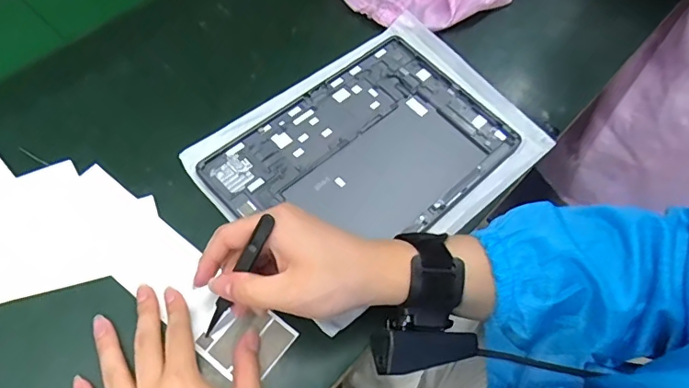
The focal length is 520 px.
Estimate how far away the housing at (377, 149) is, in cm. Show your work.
Edges: (233, 217), (445, 75)
Real size ≈ 23.0 cm
Size in the image = √((445 - 233)² + (217 - 75)²) = 255 px
Depth = focal length · real size / size in the image = 520 · 23.0 / 255 = 46.9 cm
